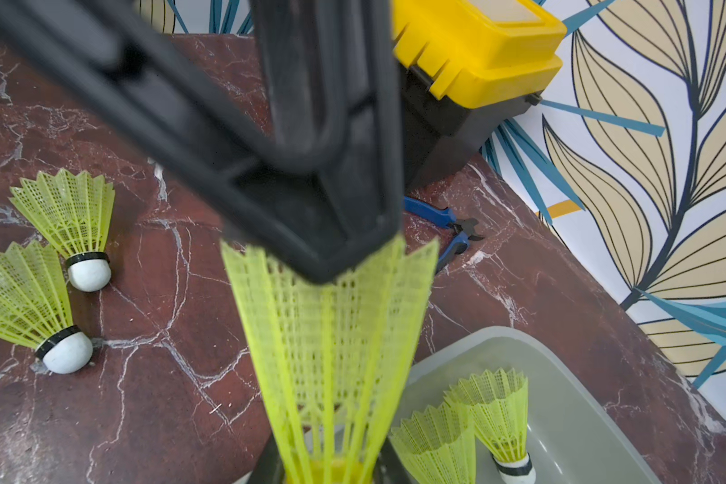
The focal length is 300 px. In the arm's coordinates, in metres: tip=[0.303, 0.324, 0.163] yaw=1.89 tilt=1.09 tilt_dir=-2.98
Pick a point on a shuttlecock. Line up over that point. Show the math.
Shuttlecock: at (7, 297)
Going straight down, the gripper lands at: (327, 439)
Gap right in the image ≈ -0.171 m
Gap up in the image ≈ 0.075 m
Image right, in the arm's axes = (cos(yaw), sin(yaw)) = (cos(1.89), sin(1.89)) = (-0.314, 0.949)
Image up, in the arm's axes = (-sin(yaw), cos(yaw)) = (-0.949, -0.314)
Move = gap right * image right + gap up * image up = -0.171 * (-0.314, 0.949) + 0.075 * (-0.949, -0.314) = (-0.017, -0.186) m
Goal = tip + move = (0.303, 0.324) + (-0.017, -0.186) = (0.286, 0.138) m
Distance to move = sqrt((-0.017)^2 + (-0.186)^2) = 0.187 m
Already lined up (within 0.02 m)? 0.187 >= 0.02, so no
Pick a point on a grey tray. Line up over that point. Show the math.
Grey tray: at (595, 477)
Going straight down, the gripper lands at: (327, 439)
Gap right in the image ≈ 0.260 m
Gap up in the image ≈ -0.002 m
Image right, in the arm's axes = (cos(yaw), sin(yaw)) = (cos(1.89), sin(1.89)) = (-0.314, 0.949)
Image up, in the arm's axes = (-sin(yaw), cos(yaw)) = (-0.949, -0.314)
Move = gap right * image right + gap up * image up = 0.260 * (-0.314, 0.949) + (-0.002) * (-0.949, -0.314) = (-0.080, 0.247) m
Goal = tip + move = (0.303, 0.324) + (-0.080, 0.247) = (0.223, 0.571) m
Distance to move = sqrt((-0.080)^2 + 0.247^2) = 0.260 m
Already lined up (within 0.02 m)? 0.260 >= 0.02, so no
